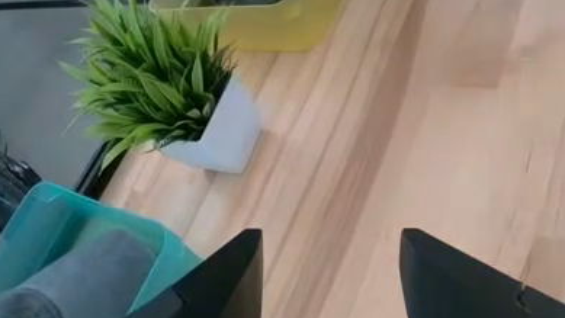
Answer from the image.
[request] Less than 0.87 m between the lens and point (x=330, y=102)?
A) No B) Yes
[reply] B
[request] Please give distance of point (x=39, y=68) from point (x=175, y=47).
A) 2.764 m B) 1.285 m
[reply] A
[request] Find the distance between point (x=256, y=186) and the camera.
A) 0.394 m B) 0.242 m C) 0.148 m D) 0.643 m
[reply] A
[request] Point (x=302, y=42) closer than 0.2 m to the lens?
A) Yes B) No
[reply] B
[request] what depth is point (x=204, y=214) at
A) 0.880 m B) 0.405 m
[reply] B
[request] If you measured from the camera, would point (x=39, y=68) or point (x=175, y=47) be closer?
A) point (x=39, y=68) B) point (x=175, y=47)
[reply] B
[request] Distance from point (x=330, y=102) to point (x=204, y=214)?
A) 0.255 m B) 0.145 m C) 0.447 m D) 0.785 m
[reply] B
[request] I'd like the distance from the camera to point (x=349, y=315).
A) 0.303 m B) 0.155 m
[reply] A
